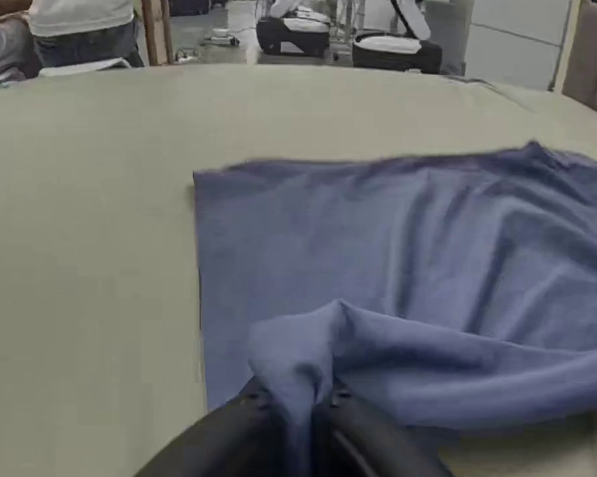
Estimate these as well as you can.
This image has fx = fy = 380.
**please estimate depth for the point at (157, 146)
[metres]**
I'd say 0.465 metres.

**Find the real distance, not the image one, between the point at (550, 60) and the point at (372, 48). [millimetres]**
Around 1721 millimetres, point to point.

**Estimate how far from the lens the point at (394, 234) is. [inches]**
12.8 inches or so.

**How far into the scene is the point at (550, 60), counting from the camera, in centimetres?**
That's 265.0 centimetres.

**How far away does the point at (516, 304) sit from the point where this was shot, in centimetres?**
Approximately 27.0 centimetres.

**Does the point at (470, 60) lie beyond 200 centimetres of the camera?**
Yep.

